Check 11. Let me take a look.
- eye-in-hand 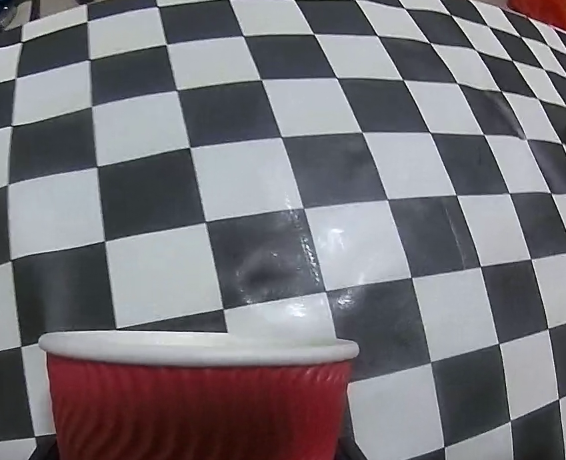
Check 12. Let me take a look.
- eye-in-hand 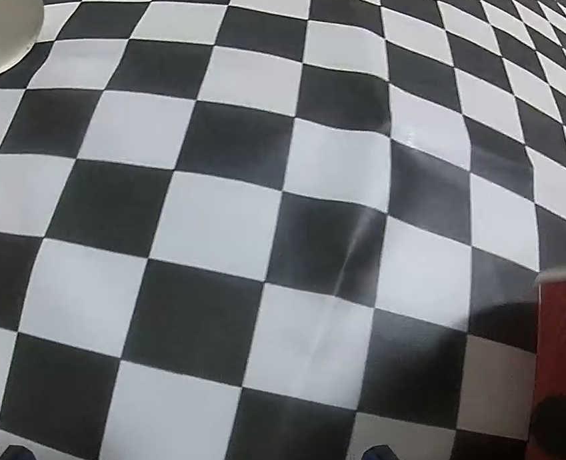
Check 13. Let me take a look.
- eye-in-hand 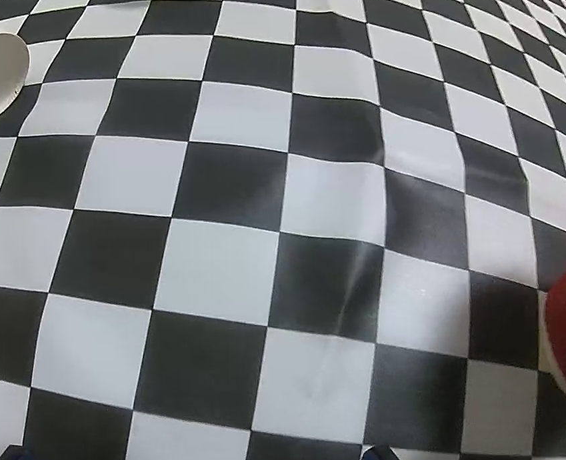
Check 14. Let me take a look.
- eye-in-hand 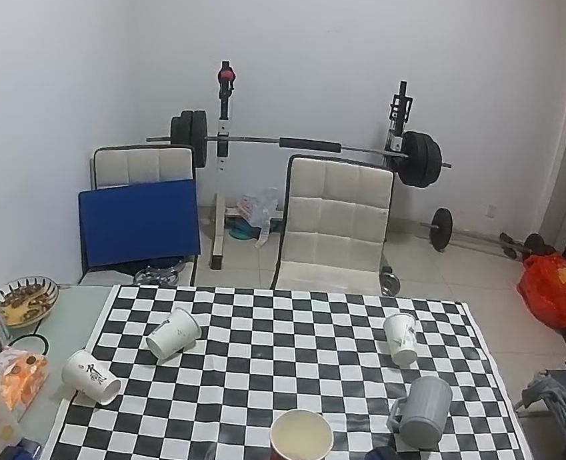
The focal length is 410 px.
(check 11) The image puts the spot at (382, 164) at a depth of 20.3 centimetres.
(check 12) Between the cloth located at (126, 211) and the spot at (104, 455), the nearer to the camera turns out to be the spot at (104, 455).
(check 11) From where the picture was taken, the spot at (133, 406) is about 6.7 centimetres away.
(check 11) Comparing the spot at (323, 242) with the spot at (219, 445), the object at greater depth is the spot at (323, 242).
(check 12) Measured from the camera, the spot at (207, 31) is 19.7 centimetres away.
